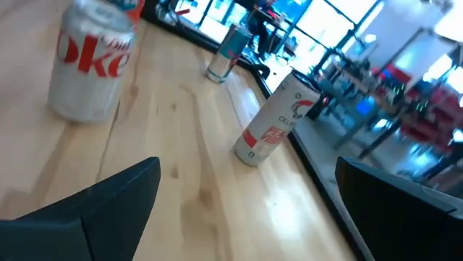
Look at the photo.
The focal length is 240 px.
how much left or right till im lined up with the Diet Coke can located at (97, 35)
The TCP must translate sideways to align with the Diet Coke can located at (97, 35), by 130 mm to the left.
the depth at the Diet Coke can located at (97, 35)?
The estimated depth of the Diet Coke can located at (97, 35) from the camera is 212 mm.
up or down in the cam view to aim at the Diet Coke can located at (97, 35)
The gripper, to aim squarely at the Diet Coke can located at (97, 35), must move in the image up.
